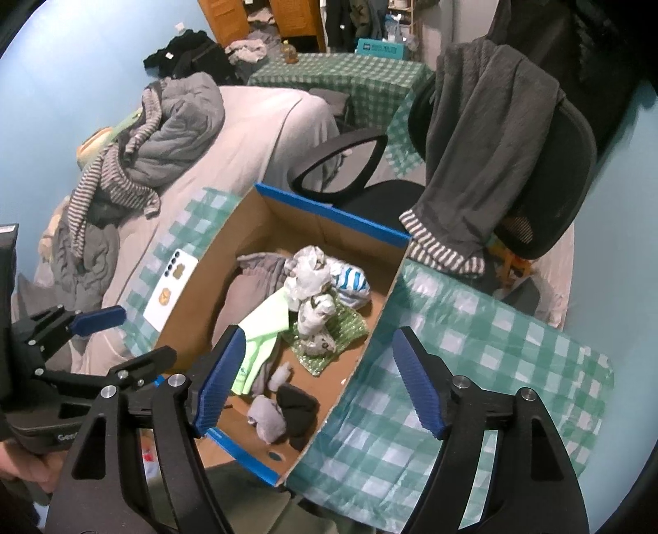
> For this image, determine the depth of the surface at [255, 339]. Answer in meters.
Roughly 0.319 meters.
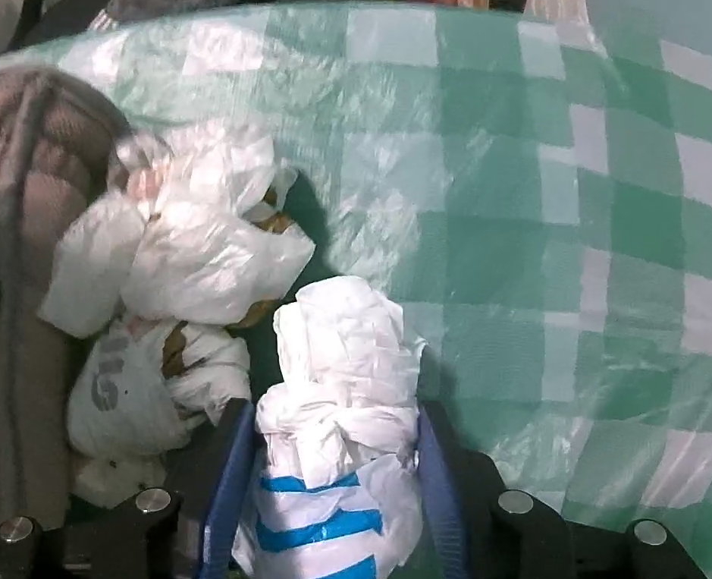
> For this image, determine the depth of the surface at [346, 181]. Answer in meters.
Roughly 0.161 meters.
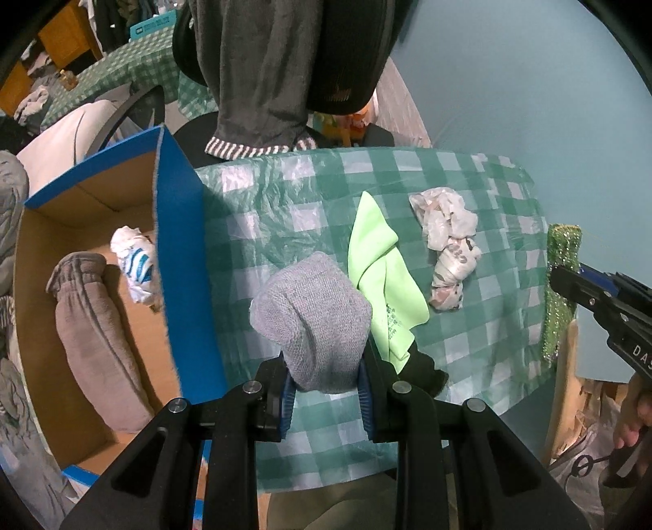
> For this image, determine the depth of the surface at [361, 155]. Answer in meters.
Roughly 0.277 meters.
